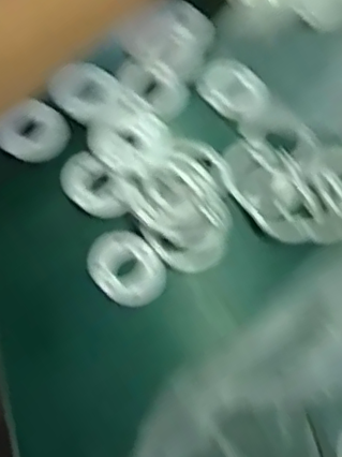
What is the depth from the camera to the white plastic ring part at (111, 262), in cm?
43.2
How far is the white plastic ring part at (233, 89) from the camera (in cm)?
49.2
